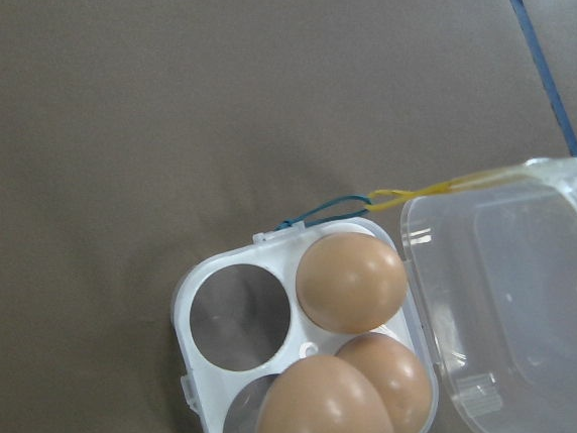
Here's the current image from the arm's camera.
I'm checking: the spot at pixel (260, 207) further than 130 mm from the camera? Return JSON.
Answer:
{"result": true}
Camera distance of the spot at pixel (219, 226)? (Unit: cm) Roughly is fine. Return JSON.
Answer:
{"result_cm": 23}
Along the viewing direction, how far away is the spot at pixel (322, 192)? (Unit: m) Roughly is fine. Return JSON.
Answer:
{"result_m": 0.25}
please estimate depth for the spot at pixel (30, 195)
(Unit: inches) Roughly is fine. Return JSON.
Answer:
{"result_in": 8}
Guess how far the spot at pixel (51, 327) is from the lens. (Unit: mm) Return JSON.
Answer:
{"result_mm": 197}
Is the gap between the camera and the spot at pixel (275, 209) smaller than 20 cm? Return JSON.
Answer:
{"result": false}
